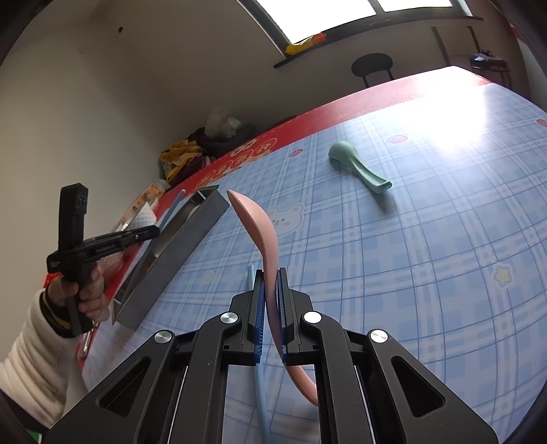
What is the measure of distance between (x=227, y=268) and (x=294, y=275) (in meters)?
0.093

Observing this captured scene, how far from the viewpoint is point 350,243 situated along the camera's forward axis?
0.533 ft

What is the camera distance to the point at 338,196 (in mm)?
211

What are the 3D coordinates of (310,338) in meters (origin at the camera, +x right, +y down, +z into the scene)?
(0.016, 0.042, 0.071)

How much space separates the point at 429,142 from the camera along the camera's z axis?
0.583 ft

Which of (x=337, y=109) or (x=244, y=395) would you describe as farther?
(x=337, y=109)

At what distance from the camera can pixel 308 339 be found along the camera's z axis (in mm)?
71

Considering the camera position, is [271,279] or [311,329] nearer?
[311,329]

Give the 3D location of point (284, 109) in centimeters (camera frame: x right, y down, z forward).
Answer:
(8.9, -72.3, 115.7)

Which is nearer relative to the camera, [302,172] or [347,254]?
[347,254]

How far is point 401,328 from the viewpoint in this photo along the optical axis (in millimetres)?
96

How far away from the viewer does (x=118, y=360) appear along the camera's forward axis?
0.225 m

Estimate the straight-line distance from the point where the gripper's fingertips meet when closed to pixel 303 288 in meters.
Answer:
0.042

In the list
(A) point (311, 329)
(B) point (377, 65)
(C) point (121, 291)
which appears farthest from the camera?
(B) point (377, 65)

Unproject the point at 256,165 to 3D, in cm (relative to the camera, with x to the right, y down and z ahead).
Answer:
(-2.6, -12.7, 42.1)

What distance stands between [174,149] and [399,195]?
3.962ft

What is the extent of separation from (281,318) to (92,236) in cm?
102.9

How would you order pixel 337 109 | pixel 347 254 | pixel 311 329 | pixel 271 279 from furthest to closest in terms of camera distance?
pixel 337 109 > pixel 347 254 > pixel 271 279 > pixel 311 329

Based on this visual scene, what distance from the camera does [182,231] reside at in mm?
298

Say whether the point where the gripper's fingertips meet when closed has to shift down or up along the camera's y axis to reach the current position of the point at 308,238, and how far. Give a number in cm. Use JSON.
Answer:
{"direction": "up", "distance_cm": 2.6}

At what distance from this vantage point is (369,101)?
354 mm

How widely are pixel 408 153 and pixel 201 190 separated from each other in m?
0.343

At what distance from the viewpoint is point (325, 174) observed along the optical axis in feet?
0.837

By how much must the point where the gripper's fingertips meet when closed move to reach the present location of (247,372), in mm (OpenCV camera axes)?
(-18, 72, 1)

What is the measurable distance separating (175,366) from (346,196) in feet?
0.659

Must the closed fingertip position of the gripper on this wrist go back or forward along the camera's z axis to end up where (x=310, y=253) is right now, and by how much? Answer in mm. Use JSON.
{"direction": "forward", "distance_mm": 51}

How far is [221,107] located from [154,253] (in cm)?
104.8
